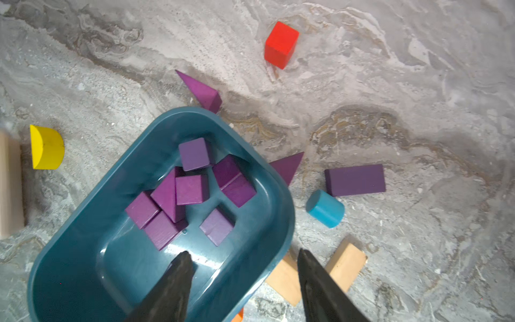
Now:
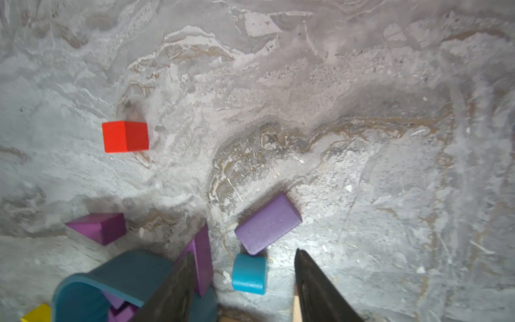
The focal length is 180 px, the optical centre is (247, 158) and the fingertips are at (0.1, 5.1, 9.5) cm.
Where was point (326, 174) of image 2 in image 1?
[410, 172]
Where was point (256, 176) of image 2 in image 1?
[359, 143]
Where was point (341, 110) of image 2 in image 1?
[441, 138]
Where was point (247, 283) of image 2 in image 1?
[326, 213]
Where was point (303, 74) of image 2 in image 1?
[429, 100]
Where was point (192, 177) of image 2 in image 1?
[307, 113]
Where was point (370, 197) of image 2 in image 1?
[430, 204]
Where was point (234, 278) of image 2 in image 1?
[317, 204]
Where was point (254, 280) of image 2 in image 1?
[333, 214]
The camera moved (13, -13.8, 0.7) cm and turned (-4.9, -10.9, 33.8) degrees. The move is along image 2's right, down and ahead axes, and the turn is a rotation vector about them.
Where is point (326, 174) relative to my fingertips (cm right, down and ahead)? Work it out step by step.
Match in image 1: (410, 172)
Lens distortion: small
Without the rotation = (410, 172) rotated by (4.9, 10.9, -33.8) degrees = (458, 31)
Disparity in y = 31 − 174 = -143 px
Pixels from centre = 31 − 158 = -127 px
Depth = (focal length × move down − pixels from centre × move ahead) ÷ disparity = (180 × (-13.8) − (-127) × 0.7) ÷ (-143) = (-2484 − (-88.9)) ÷ (-143) = -2395.1 ÷ (-143) = 16.7 cm
Right of the camera ≈ 7.4 cm
Down from the camera ≈ 1.3 cm
Offset = (right, down, depth) − fingertips = (7.4, 1.3, 16.7) − (0.1, 5.1, 9.5) = (7.3, -3.8, 7.2) cm
Would the fingertips close on that exact spot? no
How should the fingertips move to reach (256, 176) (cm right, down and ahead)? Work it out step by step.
Match in image 1: (359, 143)
Lens distortion: small
Without the rotation = (359, 143) rotated by (4.9, 10.9, -33.8) degrees = (377, 43)
Disparity in y = 43 − 176 = -133 px
Pixels from centre = 43 − 158 = -115 px
Depth = (focal length × move down − pixels from centre × move ahead) ÷ disparity = (180 × (-13.8) − (-115) × 0.7) ÷ (-133) = (-2484 − (-80.5)) ÷ (-133) = -2403.5 ÷ (-133) = 18.1 cm
Right of the camera = (x − centre x) × depth ÷ focal length = (256 − 247) × 18.1 ÷ 180 = 0.9 cm
Down from the camera = (y − centre y) × depth ÷ focal length = (176 − 158) × 18.1 ÷ 180 = 1.8 cm
Offset = (right, down, depth) − fingertips = (0.9, 1.8, 18.1) − (0.1, 5.1, 9.5) = (0.8, -3.3, 8.6) cm
Would the fingertips close on that exact spot? no
